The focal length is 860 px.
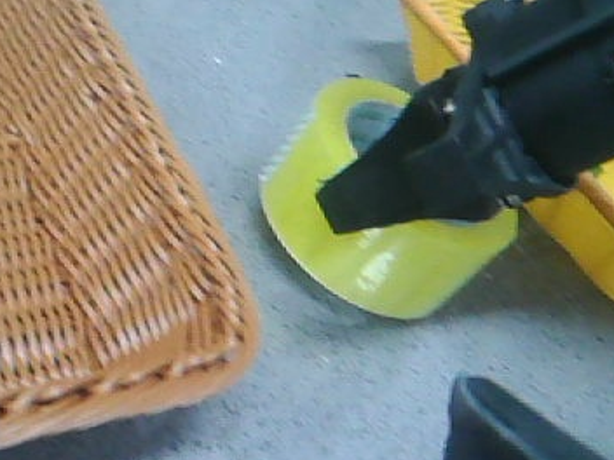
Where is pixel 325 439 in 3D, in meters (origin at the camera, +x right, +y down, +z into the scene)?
(0.007, 0.083, 0.342)

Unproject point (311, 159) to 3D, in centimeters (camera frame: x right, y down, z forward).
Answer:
(0.2, -3.0, 36.8)

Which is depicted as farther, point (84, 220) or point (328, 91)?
point (328, 91)

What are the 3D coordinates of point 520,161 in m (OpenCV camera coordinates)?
(0.070, -0.023, 0.295)

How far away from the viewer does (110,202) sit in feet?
1.061

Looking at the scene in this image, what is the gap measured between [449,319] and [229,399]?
0.444 ft

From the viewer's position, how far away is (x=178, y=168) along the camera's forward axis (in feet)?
1.032

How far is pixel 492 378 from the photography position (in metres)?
0.416

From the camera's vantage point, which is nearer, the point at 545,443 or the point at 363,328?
the point at 545,443

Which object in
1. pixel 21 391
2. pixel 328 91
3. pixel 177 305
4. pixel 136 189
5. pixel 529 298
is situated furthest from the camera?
pixel 529 298

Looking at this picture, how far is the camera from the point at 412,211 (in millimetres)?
333

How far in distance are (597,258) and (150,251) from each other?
253 mm

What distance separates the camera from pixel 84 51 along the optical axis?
355 millimetres

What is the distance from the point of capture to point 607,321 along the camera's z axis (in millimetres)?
475

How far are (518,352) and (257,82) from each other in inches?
8.32

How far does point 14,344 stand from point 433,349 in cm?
19.6

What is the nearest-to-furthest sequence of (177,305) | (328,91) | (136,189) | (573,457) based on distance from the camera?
(573,457) → (177,305) → (136,189) → (328,91)

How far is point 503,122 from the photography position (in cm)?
29.5

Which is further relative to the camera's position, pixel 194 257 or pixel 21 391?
pixel 194 257

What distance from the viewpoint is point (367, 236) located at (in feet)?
1.172

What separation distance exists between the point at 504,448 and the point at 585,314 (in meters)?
0.393

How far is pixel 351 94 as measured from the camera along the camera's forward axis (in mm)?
384

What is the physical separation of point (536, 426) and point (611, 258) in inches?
14.53
